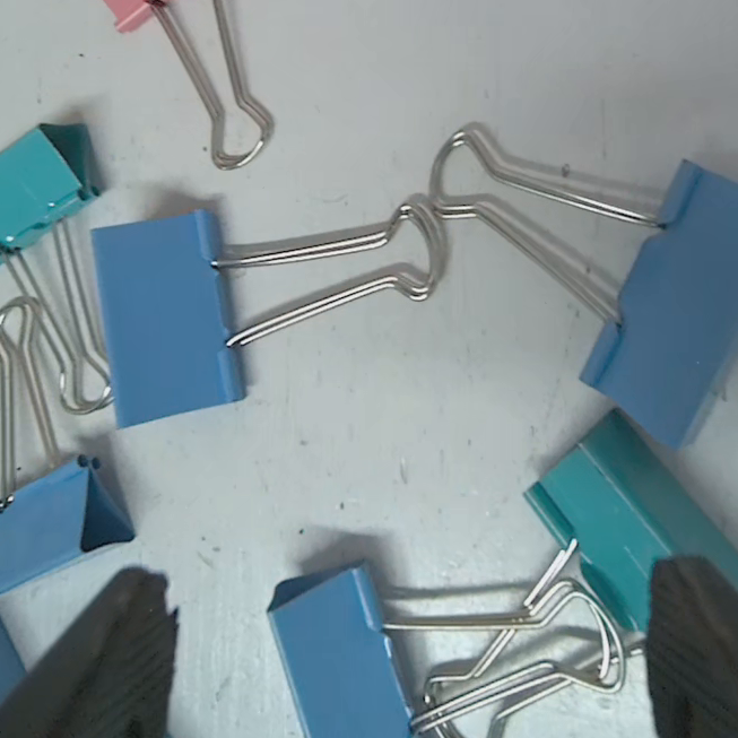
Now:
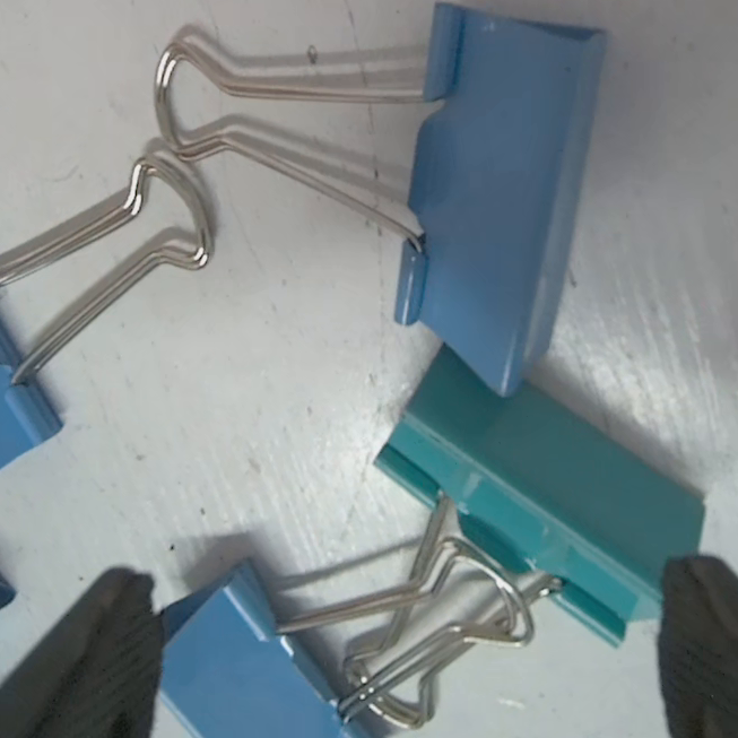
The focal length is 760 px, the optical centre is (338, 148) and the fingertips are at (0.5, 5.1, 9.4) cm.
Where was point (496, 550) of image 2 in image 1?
[607, 600]
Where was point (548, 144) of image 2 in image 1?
out of view
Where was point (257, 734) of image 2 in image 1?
[341, 727]
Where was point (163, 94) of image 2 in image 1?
[438, 163]
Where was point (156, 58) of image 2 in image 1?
[442, 137]
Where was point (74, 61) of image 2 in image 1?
[375, 120]
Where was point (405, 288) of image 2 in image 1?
[595, 357]
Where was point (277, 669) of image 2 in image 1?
[373, 663]
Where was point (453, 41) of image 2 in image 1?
[688, 188]
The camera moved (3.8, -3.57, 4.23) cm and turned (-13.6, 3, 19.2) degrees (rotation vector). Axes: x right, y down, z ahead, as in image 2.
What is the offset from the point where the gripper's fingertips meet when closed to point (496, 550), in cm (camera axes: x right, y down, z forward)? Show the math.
Same point in image 1: (607, 600)
Lens distortion: small
With the camera's turn undone = (607, 600) rotated by (13.6, -3, -19.2) degrees = (633, 288)
Disparity in y = 288 - 550 = -262 px
Pixels from centre = 288 - 148 = 140 px
Depth = (focal length * move down - pixels from centre * move ahead) / disparity = (760 * (-3.57) - 140 * 4.23) / (-262) = (-2713.2 - 592.2) / (-262) = -3305.4 / (-262) = 12.6 cm
Right of the camera ~ 2.6 cm
Down from the camera ~ 6.2 cm
From the fingertips = (right, down, depth) - fingertips = (2.6, 6.2, 12.6) - (0.5, 5.1, 9.4) = (2.1, 1.1, 3.2) cm
If I closed now, would that point be between the fingertips? no
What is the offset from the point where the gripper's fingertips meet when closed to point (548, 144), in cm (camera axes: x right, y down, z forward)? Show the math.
Same point in image 1: out of view, so can't triangulate
Estimated depth ~ 9.8 cm
Right of the camera = (x - centre x) * depth / focal length = (548 - 338) * 9.8 / 760 = 2.7 cm
Down from the camera = (y - centre y) * depth / focal length = (144 - 148) * 9.8 / 760 = -0.1 cm
From the fingertips = (right, down, depth) - fingertips = (2.7, -0.1, 9.8) - (0.5, 5.1, 9.4) = (2.2, -5.2, 0.4) cm
If I closed now, would that point be between the fingertips? no
